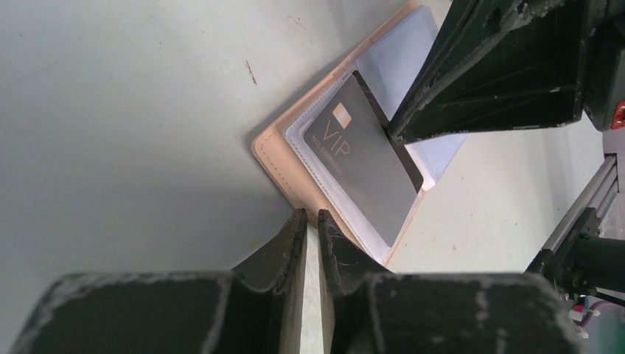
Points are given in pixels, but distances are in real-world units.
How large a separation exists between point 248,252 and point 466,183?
0.629ft

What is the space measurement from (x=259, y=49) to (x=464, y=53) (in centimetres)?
8.5

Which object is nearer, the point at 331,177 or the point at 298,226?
the point at 298,226

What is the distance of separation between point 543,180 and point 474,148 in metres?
0.170

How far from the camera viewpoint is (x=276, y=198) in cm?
14.5

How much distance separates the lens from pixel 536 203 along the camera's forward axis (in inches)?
13.65

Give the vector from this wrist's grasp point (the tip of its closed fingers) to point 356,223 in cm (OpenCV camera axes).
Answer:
(2.3, 0.5, 1.4)

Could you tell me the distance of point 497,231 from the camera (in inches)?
11.27

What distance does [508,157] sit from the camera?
0.303 m

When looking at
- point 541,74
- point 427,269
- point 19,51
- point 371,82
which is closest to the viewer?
point 19,51

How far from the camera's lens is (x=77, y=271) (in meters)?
0.100

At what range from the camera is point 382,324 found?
3.1 centimetres

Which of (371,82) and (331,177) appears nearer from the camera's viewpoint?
(331,177)

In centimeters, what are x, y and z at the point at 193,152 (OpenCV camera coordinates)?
(-4.7, -1.0, 12.3)

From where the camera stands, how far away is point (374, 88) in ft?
0.581

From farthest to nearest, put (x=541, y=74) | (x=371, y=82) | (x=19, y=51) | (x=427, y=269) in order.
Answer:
(x=427, y=269) > (x=371, y=82) > (x=541, y=74) > (x=19, y=51)

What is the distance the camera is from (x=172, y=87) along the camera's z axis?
0.389ft

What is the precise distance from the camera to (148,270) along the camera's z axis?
4.45 inches

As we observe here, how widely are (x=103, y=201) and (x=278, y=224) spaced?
0.069m

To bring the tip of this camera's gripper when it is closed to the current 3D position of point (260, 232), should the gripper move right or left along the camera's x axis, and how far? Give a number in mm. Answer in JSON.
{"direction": "left", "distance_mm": 22}

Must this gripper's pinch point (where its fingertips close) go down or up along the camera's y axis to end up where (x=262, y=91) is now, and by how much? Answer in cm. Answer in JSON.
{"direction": "up", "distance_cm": 5.7}

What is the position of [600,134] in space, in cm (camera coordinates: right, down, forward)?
(48.1, -7.3, 52.7)

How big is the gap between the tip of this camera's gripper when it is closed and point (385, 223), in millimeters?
51

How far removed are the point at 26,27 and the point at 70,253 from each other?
0.069 meters

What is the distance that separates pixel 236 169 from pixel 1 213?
7.3 centimetres

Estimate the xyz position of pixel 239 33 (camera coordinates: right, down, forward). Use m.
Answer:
(-0.032, -0.062, 0.135)

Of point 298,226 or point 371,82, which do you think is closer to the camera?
point 298,226
